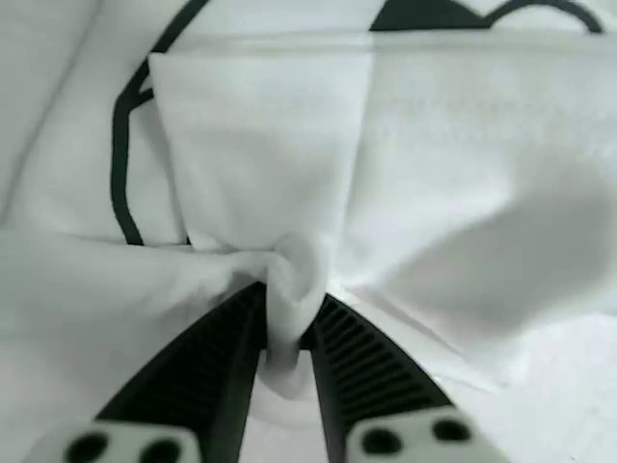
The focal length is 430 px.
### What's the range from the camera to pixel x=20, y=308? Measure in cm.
14.2 centimetres

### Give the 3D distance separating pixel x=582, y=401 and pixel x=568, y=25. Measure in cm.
12.1 centimetres

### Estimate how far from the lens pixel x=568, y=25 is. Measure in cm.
11.3 centimetres

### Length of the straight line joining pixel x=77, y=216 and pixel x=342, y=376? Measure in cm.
9.5 centimetres

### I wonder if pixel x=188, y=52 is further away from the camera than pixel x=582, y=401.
No

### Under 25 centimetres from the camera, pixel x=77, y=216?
Yes

